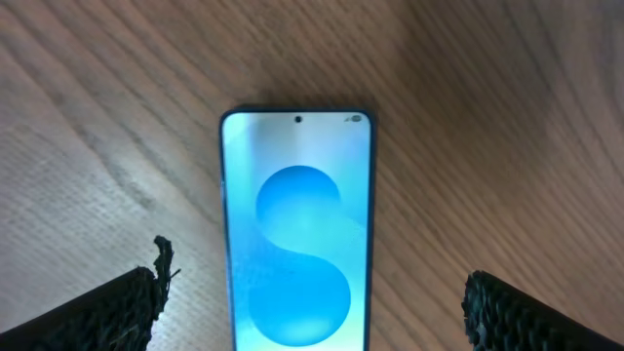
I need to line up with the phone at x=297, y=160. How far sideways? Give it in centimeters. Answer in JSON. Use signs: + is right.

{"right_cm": -0.8}

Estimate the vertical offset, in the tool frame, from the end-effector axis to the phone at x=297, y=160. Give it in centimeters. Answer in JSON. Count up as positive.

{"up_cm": 1.0}

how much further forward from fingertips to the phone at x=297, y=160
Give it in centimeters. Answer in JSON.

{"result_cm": 7.4}

